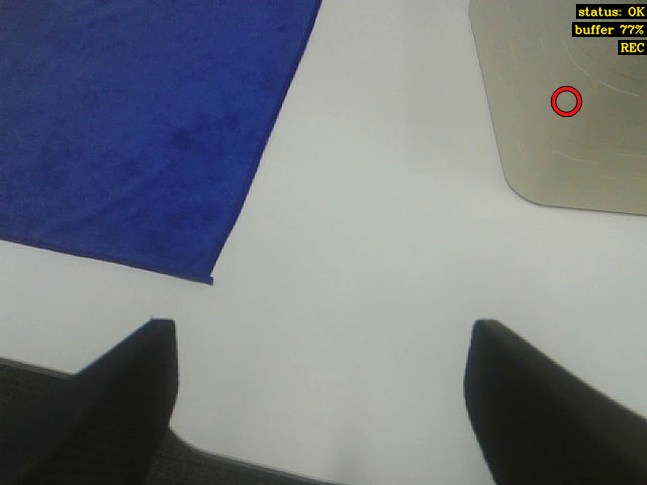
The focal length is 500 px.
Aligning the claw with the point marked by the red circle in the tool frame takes 157 millimetres to the right and 30 millimetres up.
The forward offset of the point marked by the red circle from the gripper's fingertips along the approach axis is 223 millimetres.
